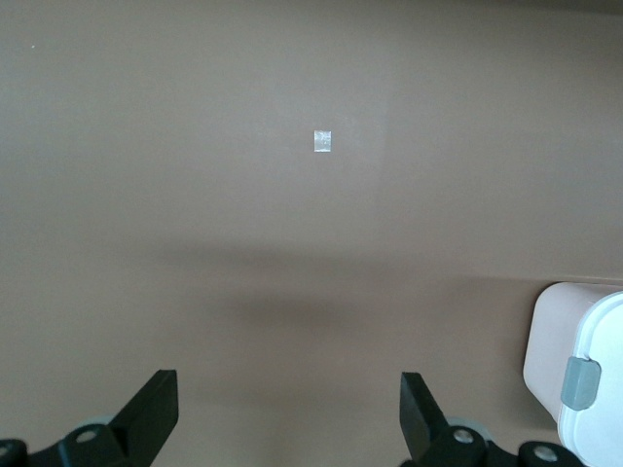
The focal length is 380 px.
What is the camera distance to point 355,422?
622 mm

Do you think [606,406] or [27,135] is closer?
[606,406]

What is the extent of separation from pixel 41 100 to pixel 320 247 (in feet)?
1.447

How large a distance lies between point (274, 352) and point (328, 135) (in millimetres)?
342

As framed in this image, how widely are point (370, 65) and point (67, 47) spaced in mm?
413

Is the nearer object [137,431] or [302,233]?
[137,431]

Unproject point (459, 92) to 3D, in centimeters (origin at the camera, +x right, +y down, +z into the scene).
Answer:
(20.6, -20.6, 53.2)

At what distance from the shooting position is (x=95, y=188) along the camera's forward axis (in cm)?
54.1

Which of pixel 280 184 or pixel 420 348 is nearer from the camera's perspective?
pixel 280 184

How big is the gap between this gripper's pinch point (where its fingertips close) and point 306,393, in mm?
482

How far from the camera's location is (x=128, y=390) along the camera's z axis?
597 mm

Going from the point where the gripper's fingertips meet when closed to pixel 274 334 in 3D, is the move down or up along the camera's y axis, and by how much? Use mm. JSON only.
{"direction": "down", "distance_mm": 88}

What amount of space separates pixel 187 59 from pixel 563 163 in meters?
0.561

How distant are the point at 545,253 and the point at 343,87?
0.397 meters

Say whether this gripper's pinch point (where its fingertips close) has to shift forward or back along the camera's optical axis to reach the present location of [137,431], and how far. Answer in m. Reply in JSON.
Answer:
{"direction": "back", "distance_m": 0.048}

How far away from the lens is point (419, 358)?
602mm

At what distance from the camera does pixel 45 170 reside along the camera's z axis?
535 millimetres

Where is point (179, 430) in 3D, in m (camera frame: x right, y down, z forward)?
(-0.221, 0.315, 0.612)

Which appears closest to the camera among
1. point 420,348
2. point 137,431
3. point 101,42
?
point 137,431

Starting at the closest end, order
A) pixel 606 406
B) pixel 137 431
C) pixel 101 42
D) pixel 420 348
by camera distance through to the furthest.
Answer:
pixel 137 431
pixel 606 406
pixel 101 42
pixel 420 348

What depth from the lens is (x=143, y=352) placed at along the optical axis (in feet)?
1.924

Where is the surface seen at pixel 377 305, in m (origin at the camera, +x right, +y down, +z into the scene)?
(0.097, 0.104, 0.584)

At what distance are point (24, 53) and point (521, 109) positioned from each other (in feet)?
2.275

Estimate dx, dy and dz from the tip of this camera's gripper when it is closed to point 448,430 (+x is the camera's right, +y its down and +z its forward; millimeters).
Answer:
(49, -6, -55)

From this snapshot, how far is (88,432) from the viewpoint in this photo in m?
0.104

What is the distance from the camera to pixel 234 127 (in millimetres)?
532

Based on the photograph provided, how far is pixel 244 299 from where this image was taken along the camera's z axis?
57.6 cm
